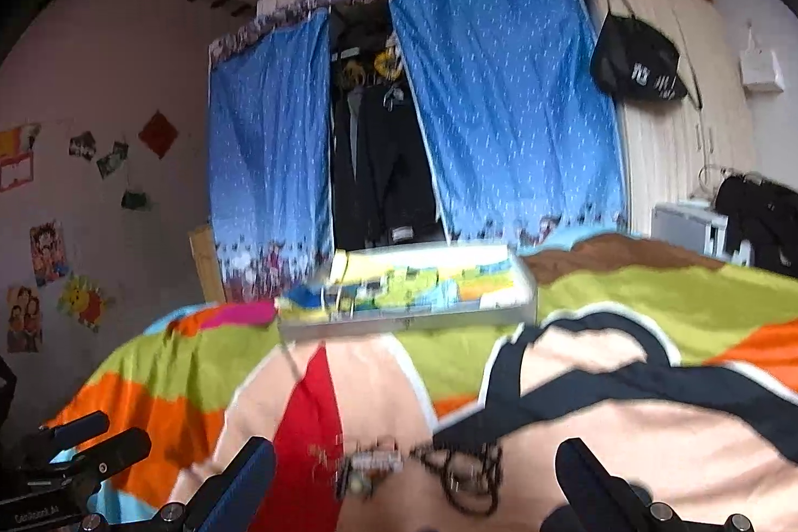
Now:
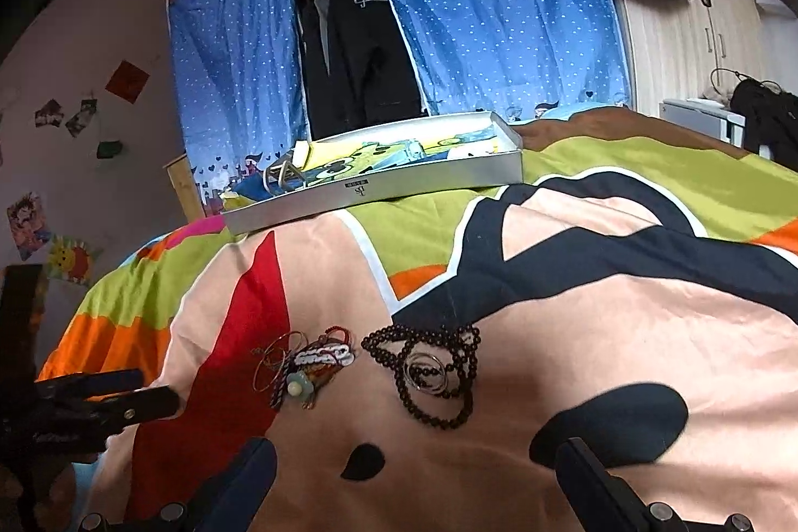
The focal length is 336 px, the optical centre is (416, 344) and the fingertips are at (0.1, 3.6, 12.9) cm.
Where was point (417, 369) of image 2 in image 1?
[457, 476]
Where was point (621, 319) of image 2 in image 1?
[606, 437]
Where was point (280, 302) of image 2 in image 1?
[333, 411]
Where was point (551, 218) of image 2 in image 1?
[558, 359]
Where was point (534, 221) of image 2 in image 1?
[545, 362]
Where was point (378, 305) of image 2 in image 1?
[420, 422]
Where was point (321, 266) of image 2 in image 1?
[370, 384]
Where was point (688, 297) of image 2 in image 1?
[657, 416]
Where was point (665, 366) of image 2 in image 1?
[637, 469]
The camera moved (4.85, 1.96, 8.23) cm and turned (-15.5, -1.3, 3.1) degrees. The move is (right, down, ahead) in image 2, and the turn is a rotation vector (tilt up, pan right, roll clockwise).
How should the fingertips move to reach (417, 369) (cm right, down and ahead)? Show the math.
Match in image 1: (457, 476)
Lens distortion: too large to triangulate
Depth ≈ 23.5 cm
Right of the camera = (x - centre x) × depth / focal length = (417 - 416) × 23.5 / 336 = 0.1 cm
Down from the camera = (y - centre y) × depth / focal length = (369 - 344) × 23.5 / 336 = 1.7 cm
From the fingertips = (right, down, depth) - fingertips = (0.1, 1.7, 23.5) - (0.1, 3.6, 12.9) = (0.0, -1.9, 10.6) cm
Between the fingers? no
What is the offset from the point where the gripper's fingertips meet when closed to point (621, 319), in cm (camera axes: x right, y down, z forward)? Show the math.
Match in image 1: (606, 437)
Lens distortion: too large to triangulate
Depth ≈ 19.5 cm
Right of the camera ≈ 13.8 cm
Down from the camera ≈ -1.7 cm
From the fingertips = (right, down, depth) - fingertips = (13.8, -1.7, 19.5) - (0.1, 3.6, 12.9) = (13.7, -5.3, 6.6) cm
Between the fingers? no
